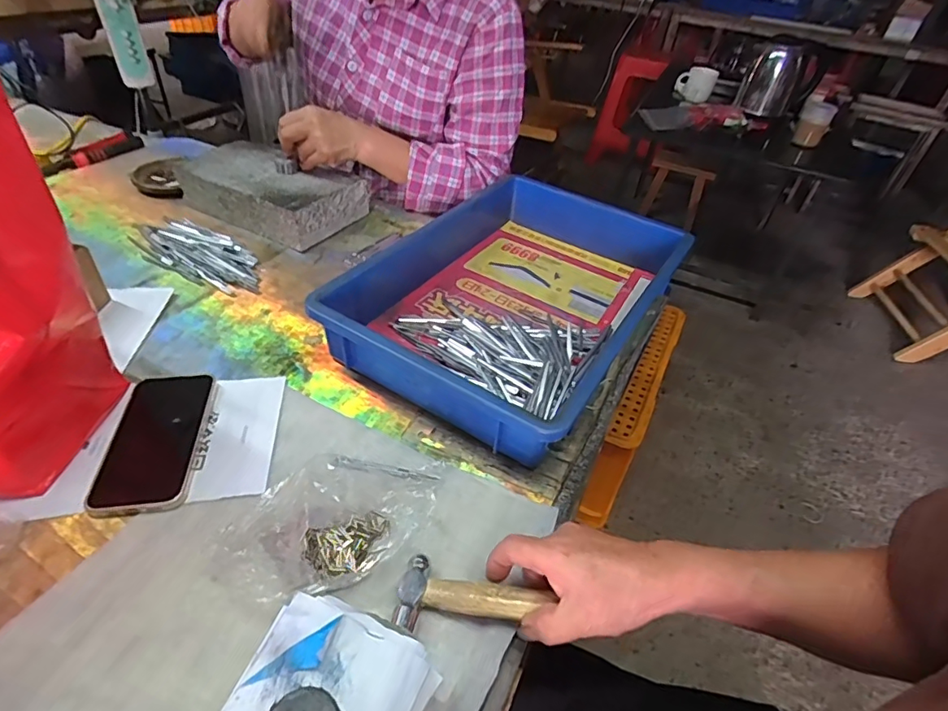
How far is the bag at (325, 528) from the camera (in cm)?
41.6
